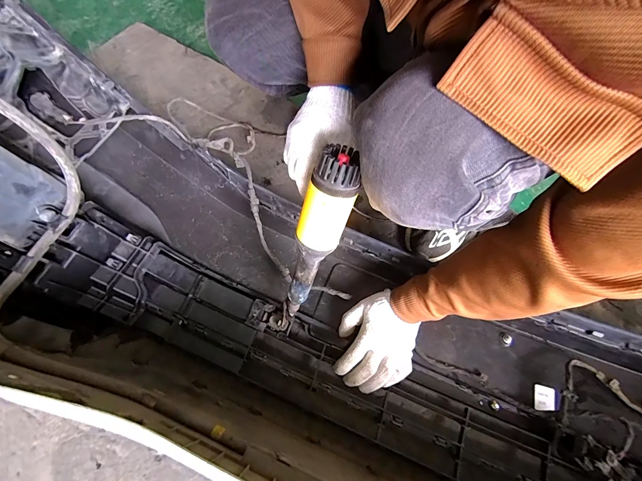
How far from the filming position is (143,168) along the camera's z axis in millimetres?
547

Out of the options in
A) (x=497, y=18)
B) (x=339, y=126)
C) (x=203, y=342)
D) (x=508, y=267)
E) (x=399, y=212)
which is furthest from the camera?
(x=203, y=342)

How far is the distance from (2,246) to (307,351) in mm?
466

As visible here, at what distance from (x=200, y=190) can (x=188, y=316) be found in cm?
24.4

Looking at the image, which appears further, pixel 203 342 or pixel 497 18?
pixel 203 342

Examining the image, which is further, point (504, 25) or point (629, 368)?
point (629, 368)

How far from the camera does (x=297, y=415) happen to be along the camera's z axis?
499mm

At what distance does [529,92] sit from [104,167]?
1.979 feet

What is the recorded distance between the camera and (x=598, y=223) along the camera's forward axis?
0.807ft

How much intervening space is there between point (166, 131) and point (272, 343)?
1.395 feet

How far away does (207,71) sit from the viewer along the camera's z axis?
785 mm

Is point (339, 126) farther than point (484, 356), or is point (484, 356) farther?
point (484, 356)

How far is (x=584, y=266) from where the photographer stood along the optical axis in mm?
277

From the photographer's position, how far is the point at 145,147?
0.549 meters

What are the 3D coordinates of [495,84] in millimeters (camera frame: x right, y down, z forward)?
(119, -106, 203)

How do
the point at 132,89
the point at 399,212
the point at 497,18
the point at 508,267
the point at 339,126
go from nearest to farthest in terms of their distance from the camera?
1. the point at 497,18
2. the point at 399,212
3. the point at 508,267
4. the point at 339,126
5. the point at 132,89

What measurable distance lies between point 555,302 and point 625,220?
11.2 centimetres

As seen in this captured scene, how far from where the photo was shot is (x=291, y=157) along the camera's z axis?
1.307 feet

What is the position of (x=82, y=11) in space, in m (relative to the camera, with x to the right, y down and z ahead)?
(-0.726, -0.697, 0.902)

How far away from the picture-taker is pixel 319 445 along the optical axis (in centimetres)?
46.1

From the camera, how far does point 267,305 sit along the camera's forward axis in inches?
20.74

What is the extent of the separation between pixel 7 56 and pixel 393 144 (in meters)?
0.514

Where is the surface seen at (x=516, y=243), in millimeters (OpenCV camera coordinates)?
(211, 4, 321)
